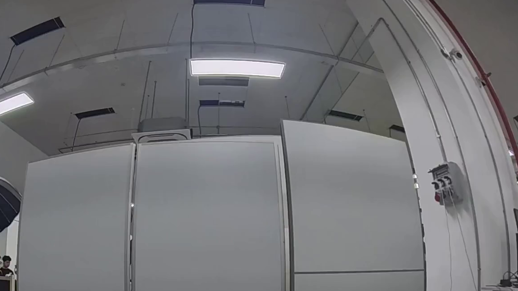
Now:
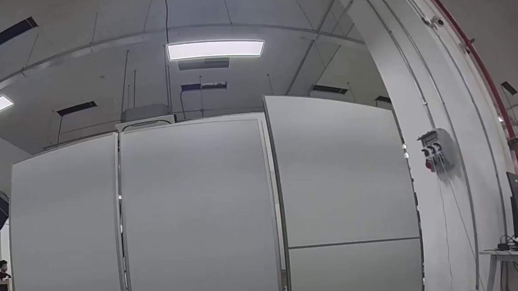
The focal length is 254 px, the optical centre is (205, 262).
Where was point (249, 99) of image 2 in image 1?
[265, 120]
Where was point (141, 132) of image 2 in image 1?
[158, 145]
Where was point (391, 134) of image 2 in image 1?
[403, 165]
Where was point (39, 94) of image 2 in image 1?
[59, 95]
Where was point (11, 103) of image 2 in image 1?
[31, 101]
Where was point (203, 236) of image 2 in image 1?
[211, 254]
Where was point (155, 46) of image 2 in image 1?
[177, 59]
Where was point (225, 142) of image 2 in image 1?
[240, 162]
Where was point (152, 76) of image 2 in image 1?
[172, 89]
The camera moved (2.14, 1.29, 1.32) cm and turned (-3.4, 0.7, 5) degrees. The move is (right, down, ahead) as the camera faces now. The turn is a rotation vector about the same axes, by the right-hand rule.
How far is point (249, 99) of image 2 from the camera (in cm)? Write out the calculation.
Same point in image 1: (265, 120)
Lens distortion: too large to triangulate
Depth by eye ~ 675.4 cm
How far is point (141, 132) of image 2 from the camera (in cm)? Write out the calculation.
Same point in image 1: (158, 145)
Lens distortion: too large to triangulate
Depth by eye ~ 158.4 cm
